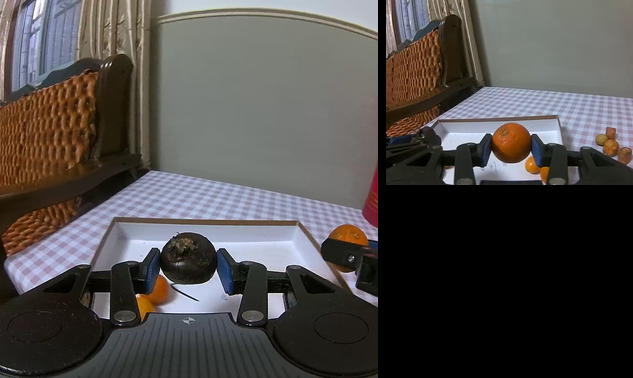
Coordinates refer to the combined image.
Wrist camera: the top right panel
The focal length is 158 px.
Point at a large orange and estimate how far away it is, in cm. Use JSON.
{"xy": [511, 142], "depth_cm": 12.1}
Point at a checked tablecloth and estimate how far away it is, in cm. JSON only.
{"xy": [578, 109], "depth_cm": 44.8}
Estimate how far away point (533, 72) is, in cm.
66.3
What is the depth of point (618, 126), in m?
0.33
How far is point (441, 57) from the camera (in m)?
0.68
